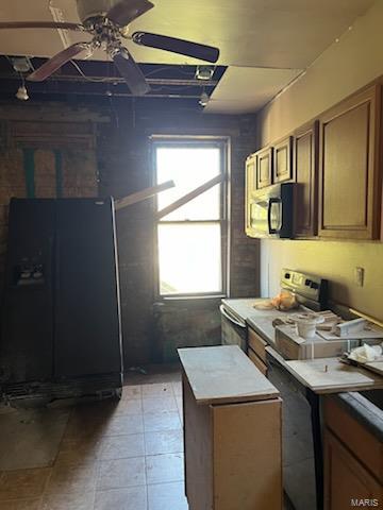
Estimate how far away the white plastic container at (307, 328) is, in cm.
204.5
